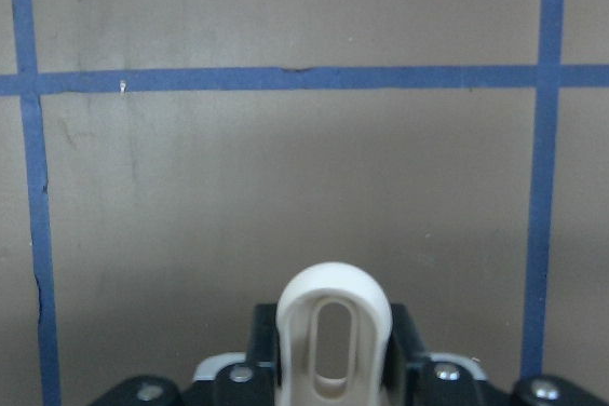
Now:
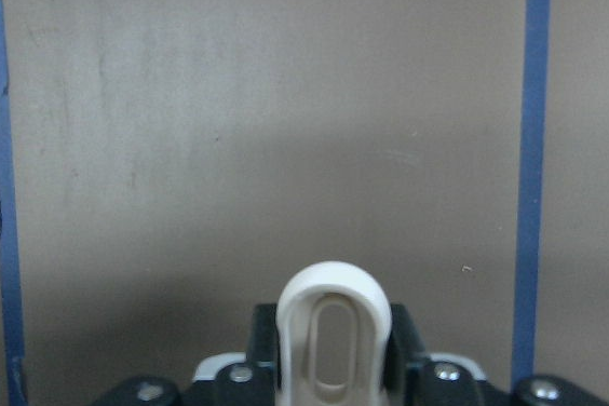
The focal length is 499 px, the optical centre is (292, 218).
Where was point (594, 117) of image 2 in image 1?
[598, 224]
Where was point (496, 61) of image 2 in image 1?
[505, 170]
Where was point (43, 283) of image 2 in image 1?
[78, 364]
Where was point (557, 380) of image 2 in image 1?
on the gripper
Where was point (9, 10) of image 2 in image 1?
[47, 114]
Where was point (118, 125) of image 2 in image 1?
[149, 222]
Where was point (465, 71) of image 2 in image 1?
[476, 180]
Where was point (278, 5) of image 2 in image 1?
[300, 115]
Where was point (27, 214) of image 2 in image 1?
[64, 301]
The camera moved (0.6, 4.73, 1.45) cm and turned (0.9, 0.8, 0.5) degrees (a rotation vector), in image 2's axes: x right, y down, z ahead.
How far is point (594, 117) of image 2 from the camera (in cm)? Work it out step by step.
In image 1: (598, 224)
Lens distortion: small
With the camera's turn undone = (598, 224) rotated by (-0.9, -0.8, -0.5) degrees = (589, 229)
Parallax in y = 229 - 117 = 112 px
Pixels from centre = 229 - 218 = 11 px
Depth = (focal length · move down - pixels from centre · move ahead) / parallax = (499 · 4.73 - 11 · 1.45) / 112 = (2360.27 - 15.95) / 112 = 2344.32 / 112 = 20.9 cm
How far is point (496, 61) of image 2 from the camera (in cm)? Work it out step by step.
In image 1: (505, 170)
Lens distortion: small
With the camera's turn undone = (505, 170) rotated by (-0.9, -0.8, -0.5) degrees = (496, 176)
Parallax in y = 176 - 61 = 115 px
Pixels from centre = 176 - 218 = -42 px
Depth = (focal length · move down - pixels from centre · move ahead) / parallax = (499 · 4.73 - (-42) · 1.45) / 115 = (2360.27 - (-60.9)) / 115 = 2421.17 / 115 = 21.1 cm
